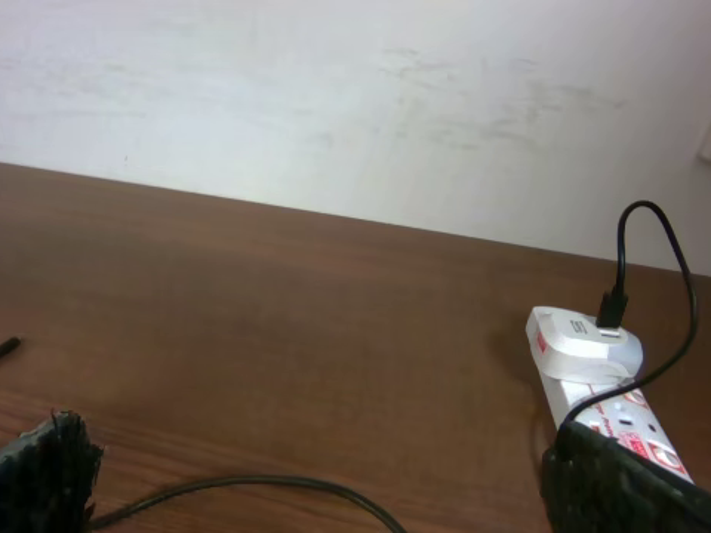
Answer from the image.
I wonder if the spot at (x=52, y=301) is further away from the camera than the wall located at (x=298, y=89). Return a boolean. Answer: False
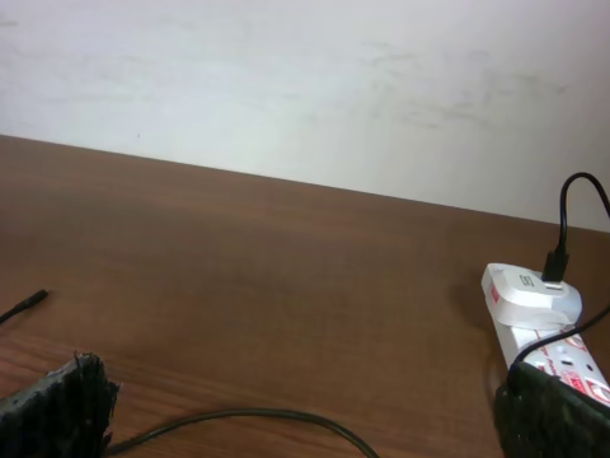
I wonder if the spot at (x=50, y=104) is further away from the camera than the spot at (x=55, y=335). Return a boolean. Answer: True
